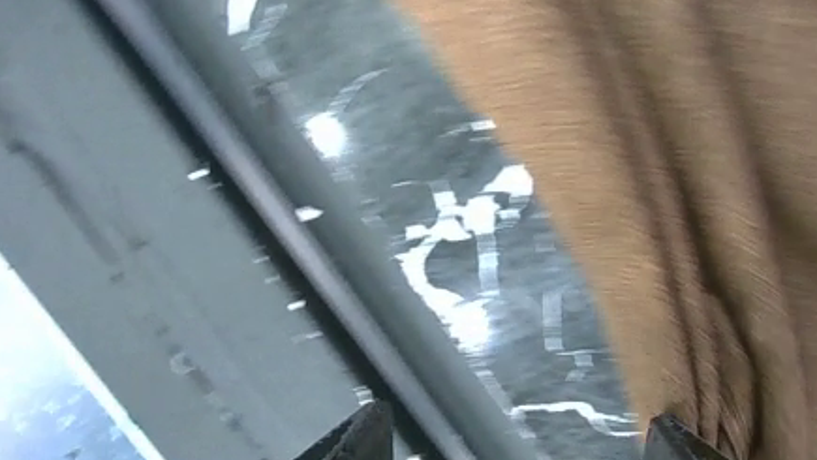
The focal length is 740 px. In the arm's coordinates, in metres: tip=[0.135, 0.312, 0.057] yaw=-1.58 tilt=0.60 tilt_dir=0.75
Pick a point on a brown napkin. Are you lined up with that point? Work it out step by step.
Brown napkin: pixel (801, 102)
Spot straight below the gripper: (591, 332)
Error right in the picture ≈ 0.043 m
Error up in the picture ≈ 0.061 m
Picture right, in the arm's axes = (cos(yaw), sin(yaw)) = (cos(-1.58), sin(-1.58)) = (-0.009, -1.000)
Picture up, in the arm's axes = (-sin(yaw), cos(yaw)) = (1.000, -0.009)
Move = error right × picture right + error up × picture up = 0.043 × (-0.009, -1.000) + 0.061 × (1.000, -0.009) = (0.061, -0.044) m
New position = tip + move = (0.135, 0.312) + (0.061, -0.044) = (0.196, 0.268) m
Distance to move = √(0.061² + (-0.044)²) = 0.075 m
Lined up (within 0.02 m)? 0.075 ≥ 0.02, so no
